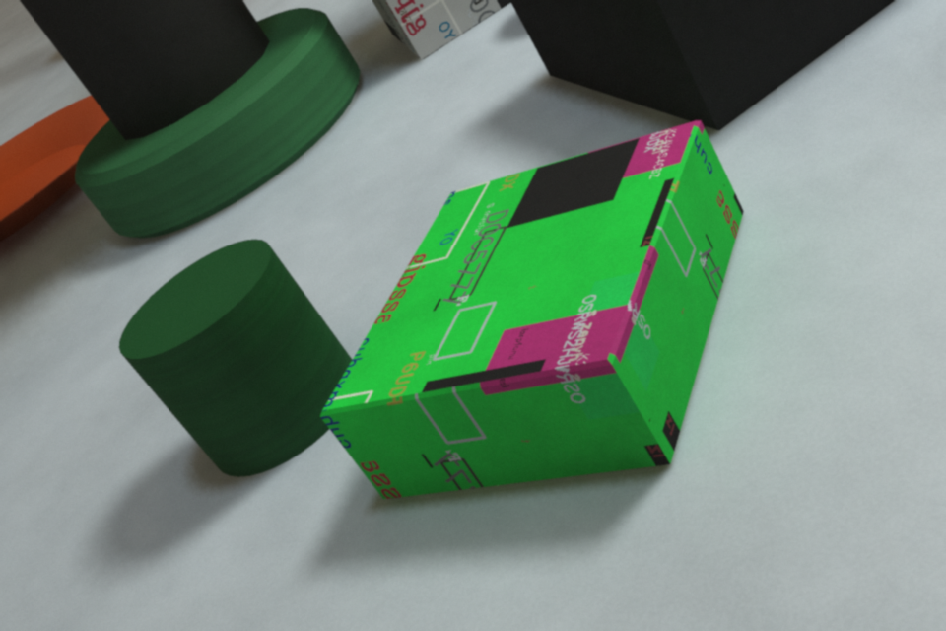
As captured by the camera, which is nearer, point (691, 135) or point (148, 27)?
point (691, 135)

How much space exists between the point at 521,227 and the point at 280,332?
6.7 cm

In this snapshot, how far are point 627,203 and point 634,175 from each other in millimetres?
11

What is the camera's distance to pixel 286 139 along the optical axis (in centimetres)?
48.7

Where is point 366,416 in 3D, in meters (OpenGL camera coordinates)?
(-0.023, -0.021, -0.252)

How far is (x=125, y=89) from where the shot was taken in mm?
492

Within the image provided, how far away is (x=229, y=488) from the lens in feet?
1.020

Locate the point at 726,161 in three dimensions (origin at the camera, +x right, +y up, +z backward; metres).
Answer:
(0.067, 0.041, -0.314)

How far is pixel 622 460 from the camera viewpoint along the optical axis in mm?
235

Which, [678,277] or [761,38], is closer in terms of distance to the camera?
[678,277]

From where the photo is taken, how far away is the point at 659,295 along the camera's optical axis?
24.0 centimetres

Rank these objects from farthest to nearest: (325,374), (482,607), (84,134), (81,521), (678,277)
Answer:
(84,134) → (81,521) → (325,374) → (678,277) → (482,607)

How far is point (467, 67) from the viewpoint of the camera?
0.477m

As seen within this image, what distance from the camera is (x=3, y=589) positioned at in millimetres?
330

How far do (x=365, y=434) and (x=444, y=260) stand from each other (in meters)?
0.050

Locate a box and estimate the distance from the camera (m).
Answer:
(546, 323), 0.239 m

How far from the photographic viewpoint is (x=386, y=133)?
1.524 feet
